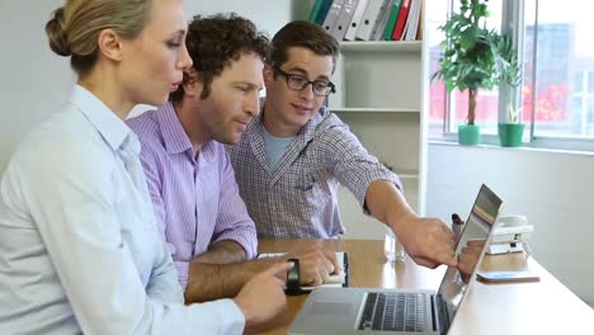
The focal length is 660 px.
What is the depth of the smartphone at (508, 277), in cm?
170.1
